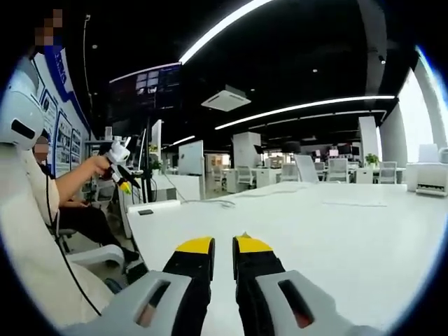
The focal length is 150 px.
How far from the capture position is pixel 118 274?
27.5cm

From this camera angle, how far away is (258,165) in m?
4.83

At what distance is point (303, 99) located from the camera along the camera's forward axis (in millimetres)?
3299

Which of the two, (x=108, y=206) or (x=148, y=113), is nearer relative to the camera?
(x=148, y=113)

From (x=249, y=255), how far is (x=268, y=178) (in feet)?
12.13

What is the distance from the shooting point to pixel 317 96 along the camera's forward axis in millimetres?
3032

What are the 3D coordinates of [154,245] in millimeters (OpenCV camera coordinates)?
(-138, 150, 243)

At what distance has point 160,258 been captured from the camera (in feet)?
0.66

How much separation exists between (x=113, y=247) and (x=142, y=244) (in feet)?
0.73

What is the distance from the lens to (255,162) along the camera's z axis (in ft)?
15.89

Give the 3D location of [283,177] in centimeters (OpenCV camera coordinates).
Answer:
(151.4, 18.9, 350.4)

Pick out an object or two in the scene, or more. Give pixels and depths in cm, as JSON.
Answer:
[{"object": "table", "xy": [336, 232], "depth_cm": 23.8}]

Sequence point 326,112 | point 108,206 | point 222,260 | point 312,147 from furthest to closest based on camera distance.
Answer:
1. point 312,147
2. point 326,112
3. point 108,206
4. point 222,260

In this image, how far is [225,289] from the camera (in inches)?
5.48

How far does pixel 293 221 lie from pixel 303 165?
1245mm

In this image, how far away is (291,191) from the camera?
746 mm

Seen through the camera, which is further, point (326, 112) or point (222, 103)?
point (326, 112)

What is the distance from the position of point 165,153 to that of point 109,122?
449.5cm
